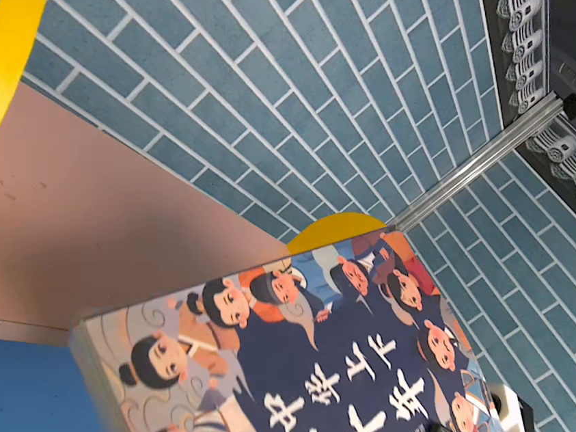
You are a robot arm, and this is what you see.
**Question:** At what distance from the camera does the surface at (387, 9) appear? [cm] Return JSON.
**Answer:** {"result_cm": 65}

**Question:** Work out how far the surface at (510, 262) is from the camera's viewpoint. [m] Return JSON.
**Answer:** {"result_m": 0.90}

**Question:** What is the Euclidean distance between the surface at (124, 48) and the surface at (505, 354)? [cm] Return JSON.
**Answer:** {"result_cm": 79}

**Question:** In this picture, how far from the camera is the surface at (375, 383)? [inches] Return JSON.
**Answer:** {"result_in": 9}

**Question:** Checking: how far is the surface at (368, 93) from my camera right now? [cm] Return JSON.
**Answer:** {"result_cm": 74}

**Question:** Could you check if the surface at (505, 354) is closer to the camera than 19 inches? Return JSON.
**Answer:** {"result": false}

